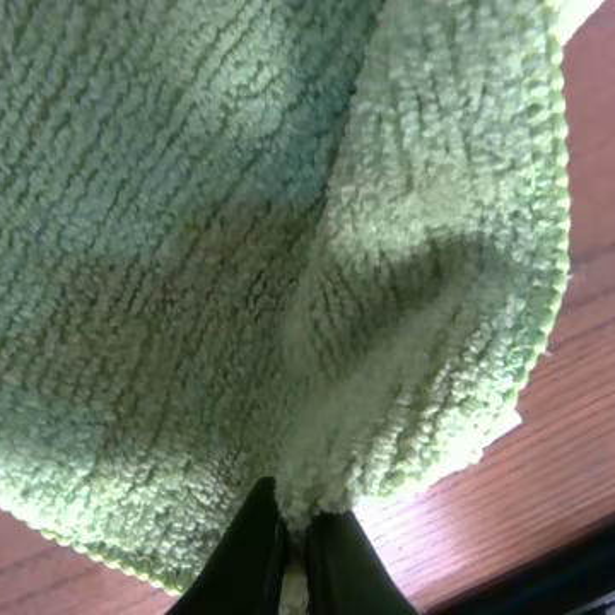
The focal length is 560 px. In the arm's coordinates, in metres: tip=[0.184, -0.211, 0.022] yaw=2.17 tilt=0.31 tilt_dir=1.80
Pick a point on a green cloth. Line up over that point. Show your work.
Green cloth: pixel (156, 233)
Where the gripper would land: (261, 437)
Offset right in the image ≈ -0.014 m
Offset up in the image ≈ 0.040 m
Image right, in the arm's axes = (cos(yaw), sin(yaw)) = (cos(2.17), sin(2.17)) = (-0.564, 0.826)
Image up, in the arm's axes = (-sin(yaw), cos(yaw)) = (-0.826, -0.564)
Move = offset right * image right + offset up * image up = -0.014 * (-0.564, 0.826) + 0.040 * (-0.826, -0.564) = (-0.025, -0.034) m
Goal = tip + move = (0.184, -0.211) + (-0.025, -0.034) = (0.159, -0.245) m
Distance to move = sqrt((-0.025)^2 + (-0.034)^2) = 0.042 m
Already lined up (within 0.02 m)? 0.042 >= 0.02, so no
